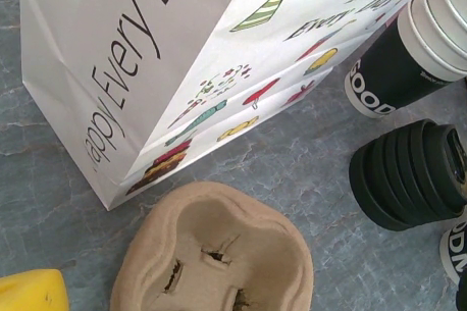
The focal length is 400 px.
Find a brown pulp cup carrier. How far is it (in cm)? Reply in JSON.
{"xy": [212, 294], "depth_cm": 25.3}
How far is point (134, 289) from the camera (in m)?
0.20
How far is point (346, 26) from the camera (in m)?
0.21
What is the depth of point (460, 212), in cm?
33.4
